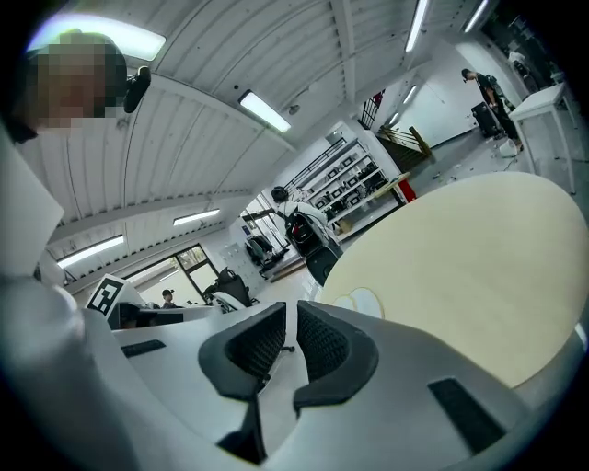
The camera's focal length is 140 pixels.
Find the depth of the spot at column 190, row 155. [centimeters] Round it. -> Approximately 177 centimeters.
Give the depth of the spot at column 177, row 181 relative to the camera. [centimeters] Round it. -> Roughly 200 centimeters.
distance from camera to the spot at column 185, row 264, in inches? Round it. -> The spot at column 185, row 264 sits about 149 inches away.
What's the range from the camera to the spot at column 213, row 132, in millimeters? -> Close to 1690 millimeters.
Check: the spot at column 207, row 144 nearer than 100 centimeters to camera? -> No.
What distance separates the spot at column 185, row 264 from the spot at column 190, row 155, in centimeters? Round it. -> That's roughly 352 centimeters.
